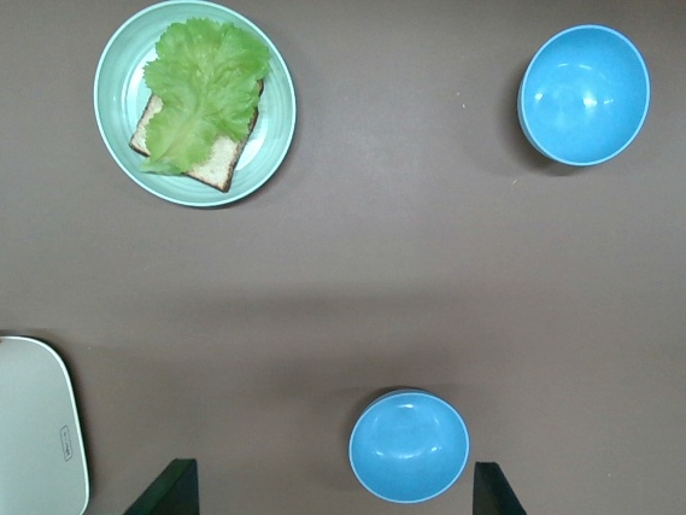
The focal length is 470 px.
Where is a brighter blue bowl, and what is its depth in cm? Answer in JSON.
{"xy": [584, 94], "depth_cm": 51.0}
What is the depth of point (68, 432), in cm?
50.5
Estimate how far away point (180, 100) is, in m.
0.458
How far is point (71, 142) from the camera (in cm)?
48.9
